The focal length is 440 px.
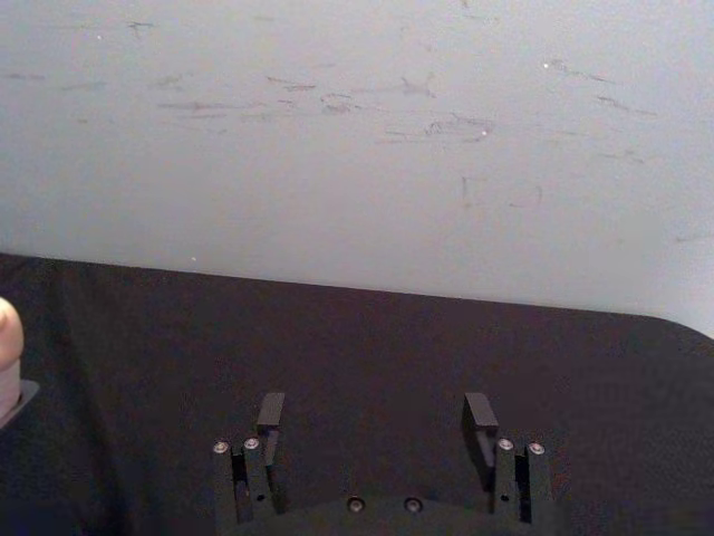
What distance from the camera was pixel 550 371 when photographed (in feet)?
1.104

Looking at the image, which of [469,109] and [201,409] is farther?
[469,109]

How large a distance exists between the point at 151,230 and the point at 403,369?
0.278 m

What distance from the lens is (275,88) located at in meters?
0.350

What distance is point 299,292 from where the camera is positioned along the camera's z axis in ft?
1.339

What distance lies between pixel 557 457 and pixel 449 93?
0.873 feet

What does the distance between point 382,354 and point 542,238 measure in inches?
6.91

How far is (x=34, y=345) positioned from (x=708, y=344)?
0.548 m

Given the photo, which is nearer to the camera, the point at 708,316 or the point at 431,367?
the point at 431,367

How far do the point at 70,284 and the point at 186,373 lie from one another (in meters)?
0.173

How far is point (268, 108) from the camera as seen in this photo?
358 millimetres

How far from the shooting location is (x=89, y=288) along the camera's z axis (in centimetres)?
40.0

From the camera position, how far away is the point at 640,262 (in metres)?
0.384

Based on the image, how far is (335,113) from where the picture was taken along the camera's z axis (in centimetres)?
35.3

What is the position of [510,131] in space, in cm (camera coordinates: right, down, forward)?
(12.3, -10.8, 34.4)

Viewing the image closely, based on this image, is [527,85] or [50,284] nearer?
[527,85]

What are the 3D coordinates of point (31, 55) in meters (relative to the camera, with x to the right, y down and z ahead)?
(-0.266, -0.176, 0.360)

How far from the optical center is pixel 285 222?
0.406 m

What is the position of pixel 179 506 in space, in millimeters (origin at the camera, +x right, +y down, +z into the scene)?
(-97, 132, 241)

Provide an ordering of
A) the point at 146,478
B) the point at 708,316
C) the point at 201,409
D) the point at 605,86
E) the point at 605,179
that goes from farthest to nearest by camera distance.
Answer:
the point at 708,316 → the point at 605,179 → the point at 605,86 → the point at 201,409 → the point at 146,478

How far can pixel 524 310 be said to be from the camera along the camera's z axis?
39.7 centimetres

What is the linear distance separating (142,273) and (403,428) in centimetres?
29.1

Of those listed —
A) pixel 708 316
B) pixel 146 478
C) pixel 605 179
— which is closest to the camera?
pixel 146 478
